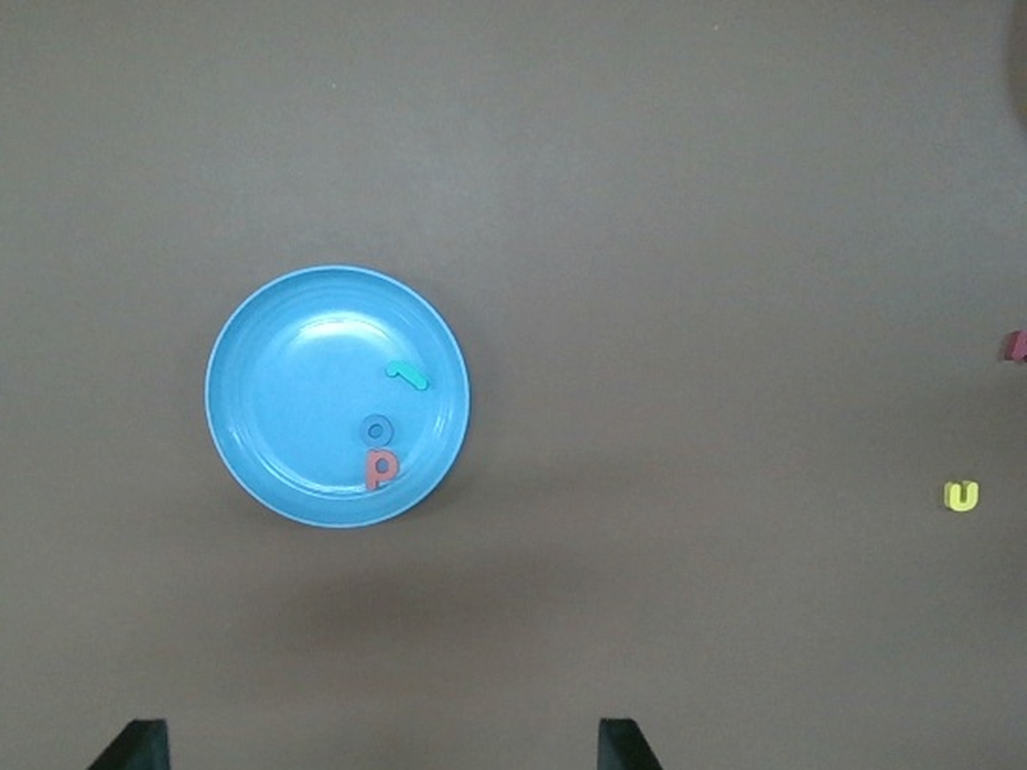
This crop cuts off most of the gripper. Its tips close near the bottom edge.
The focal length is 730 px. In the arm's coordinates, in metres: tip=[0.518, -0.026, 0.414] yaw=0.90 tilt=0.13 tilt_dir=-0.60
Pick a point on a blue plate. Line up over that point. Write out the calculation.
Blue plate: pixel (337, 380)
Going straight down, the gripper lands at: (413, 421)
Gap right in the image ≈ -0.058 m
Gap up in the image ≈ 0.033 m
Image right, in the arm's axes = (cos(yaw), sin(yaw)) = (cos(0.90), sin(0.90)) = (0.622, 0.783)
Image up, in the arm's axes = (-sin(yaw), cos(yaw)) = (-0.783, 0.622)
Move = gap right × image right + gap up × image up = -0.058 × (0.622, 0.783) + 0.033 × (-0.783, 0.622) = (-0.062, -0.025) m
Target = tip + move = (0.518, -0.026) + (-0.062, -0.025) = (0.456, -0.051) m
Distance to move = √((-0.062)² + (-0.025)²) = 0.067 m
Already lined up (within 0.02 m)? 0.067 ≥ 0.02, so no
